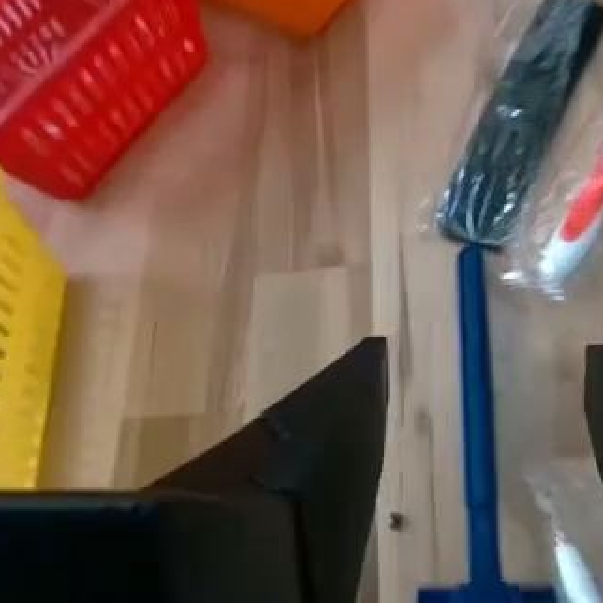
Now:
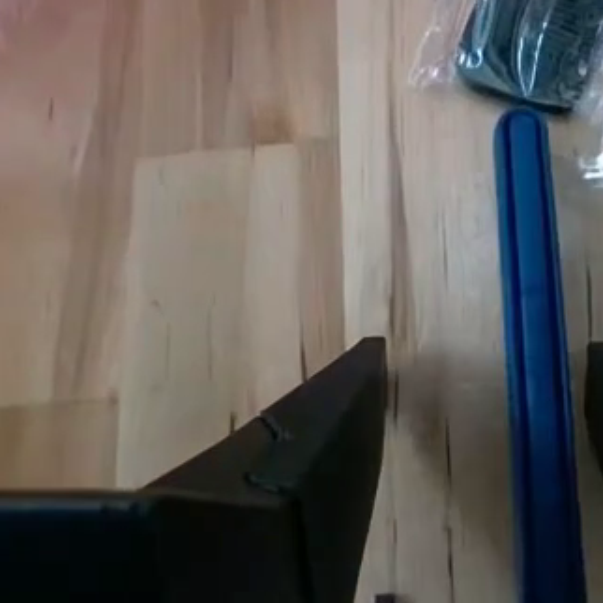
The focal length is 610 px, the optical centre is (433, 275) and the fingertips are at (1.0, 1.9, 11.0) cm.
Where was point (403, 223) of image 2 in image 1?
[407, 317]
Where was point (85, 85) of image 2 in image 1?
[225, 234]
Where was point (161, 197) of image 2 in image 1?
[269, 299]
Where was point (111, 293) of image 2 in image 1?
[239, 352]
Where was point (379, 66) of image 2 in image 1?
[394, 222]
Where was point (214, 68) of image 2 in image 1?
[300, 223]
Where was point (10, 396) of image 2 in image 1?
[181, 409]
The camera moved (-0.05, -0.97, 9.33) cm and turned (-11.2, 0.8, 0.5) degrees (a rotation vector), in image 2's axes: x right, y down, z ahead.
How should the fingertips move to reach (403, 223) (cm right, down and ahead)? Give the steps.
Same point in image 1: (407, 317)
Lens distortion: too large to triangulate
Depth by eye ≈ 12.2 cm
Right of the camera = (x - centre x) * depth / focal length = (403 - 433) * 12.2 / 610 = -0.6 cm
Down from the camera = (y - centre y) * depth / focal length = (223 - 275) * 12.2 / 610 = -1.0 cm
Offset = (right, down, depth) - fingertips = (-0.6, -1.0, 12.2) - (1.0, 1.9, 11.0) = (-1.6, -2.9, 1.2) cm
Between the fingers? no
